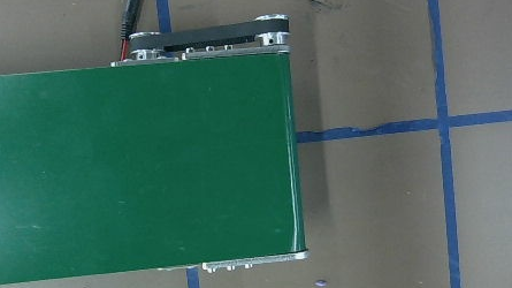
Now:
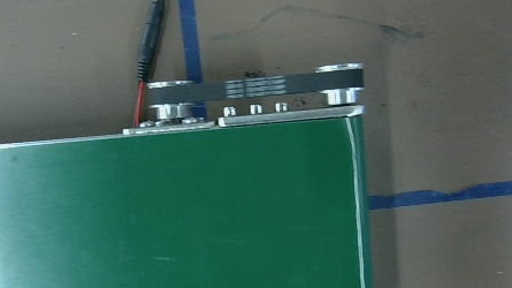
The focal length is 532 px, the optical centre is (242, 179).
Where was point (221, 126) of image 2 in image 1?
[183, 59]
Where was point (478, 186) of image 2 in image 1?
[388, 124]
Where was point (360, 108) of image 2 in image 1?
[287, 48]
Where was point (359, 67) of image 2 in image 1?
[285, 18]
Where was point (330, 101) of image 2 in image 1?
[265, 43]
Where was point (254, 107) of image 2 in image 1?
[209, 47]
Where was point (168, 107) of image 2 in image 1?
[145, 52]
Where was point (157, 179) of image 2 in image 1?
[135, 98]
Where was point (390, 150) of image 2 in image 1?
[318, 95]
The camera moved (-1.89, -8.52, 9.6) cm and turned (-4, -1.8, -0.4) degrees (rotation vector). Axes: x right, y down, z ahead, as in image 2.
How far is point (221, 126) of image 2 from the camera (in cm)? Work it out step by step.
Same point in image 1: (183, 59)
Lens distortion: small
Corrected for the turn = (183, 59) rotated by (4, 1.8, 0.4) degrees = (200, 19)
Shift in y = 19 - 126 = -107 px
Pixels from centre = 19 - 179 = -160 px
Depth = (focal length * move down - pixels from centre * move ahead) / shift = (532 * (-8.52) - (-160) * 9.6) / (-107) = (-4532.64 - (-1536)) / (-107) = -2996.64 / (-107) = 28.0 cm
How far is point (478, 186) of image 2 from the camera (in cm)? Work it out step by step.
Same point in image 1: (388, 124)
Lens distortion: small
Corrected for the turn = (388, 124) rotated by (4, 1.8, 0.4) degrees = (408, 87)
Shift in y = 87 - 186 = -99 px
Pixels from centre = 87 - 179 = -92 px
Depth = (focal length * move down - pixels from centre * move ahead) / shift = (532 * (-8.52) - (-92) * 9.6) / (-99) = (-4532.64 - (-883.2)) / (-99) = -3649.44 / (-99) = 36.9 cm
